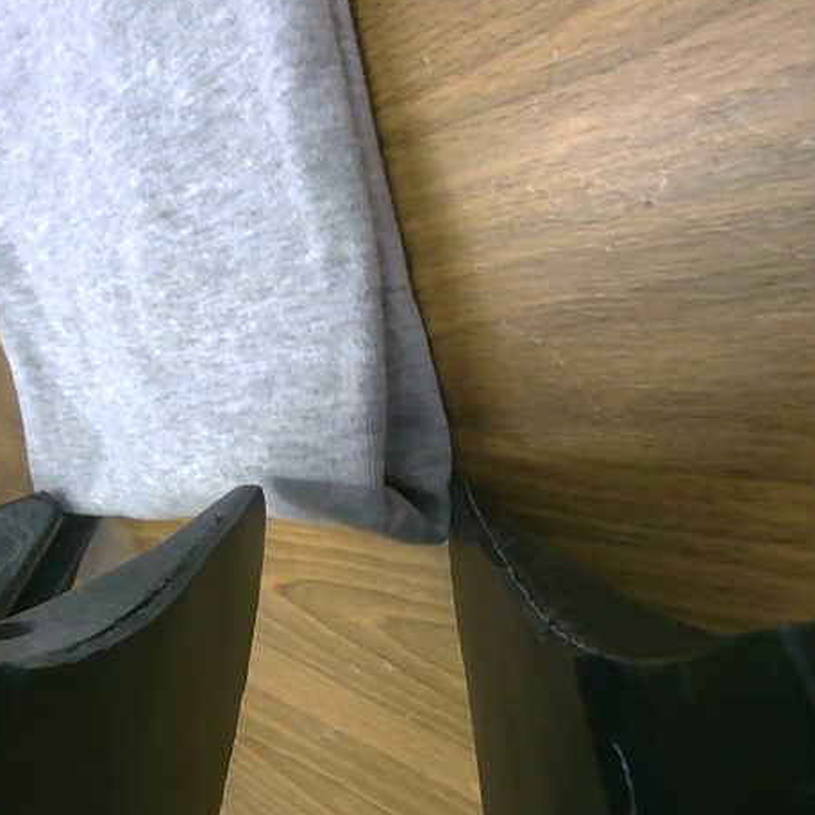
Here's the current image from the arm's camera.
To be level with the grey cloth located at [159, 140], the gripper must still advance 76 mm.
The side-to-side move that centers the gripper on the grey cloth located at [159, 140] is 47 mm to the left.
